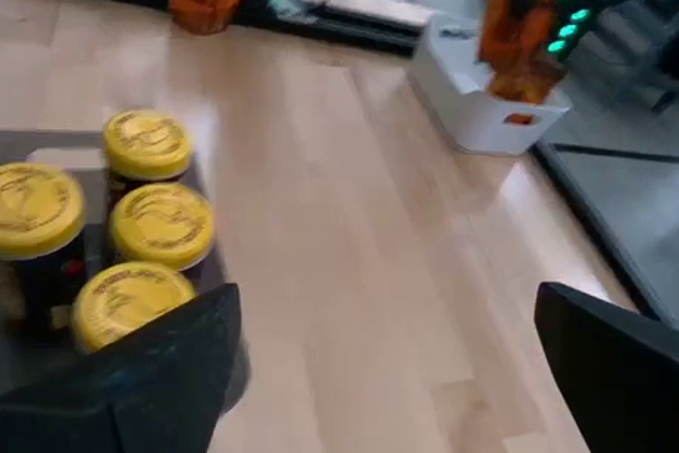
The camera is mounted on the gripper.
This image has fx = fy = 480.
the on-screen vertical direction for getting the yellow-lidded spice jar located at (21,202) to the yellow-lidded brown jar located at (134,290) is down
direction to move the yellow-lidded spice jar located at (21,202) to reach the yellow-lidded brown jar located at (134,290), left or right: right
